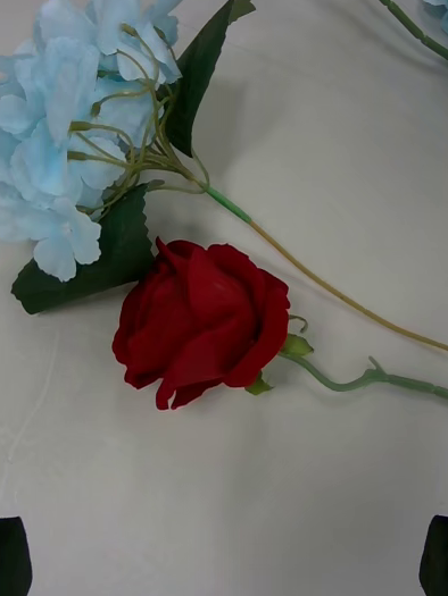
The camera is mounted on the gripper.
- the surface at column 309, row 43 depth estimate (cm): 31.7
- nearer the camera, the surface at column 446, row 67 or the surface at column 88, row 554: surface at column 88, row 554
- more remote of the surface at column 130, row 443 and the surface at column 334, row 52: surface at column 334, row 52
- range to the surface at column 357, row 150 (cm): 29.8
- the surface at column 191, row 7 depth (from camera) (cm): 31.3
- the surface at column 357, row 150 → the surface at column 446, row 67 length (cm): 10.7
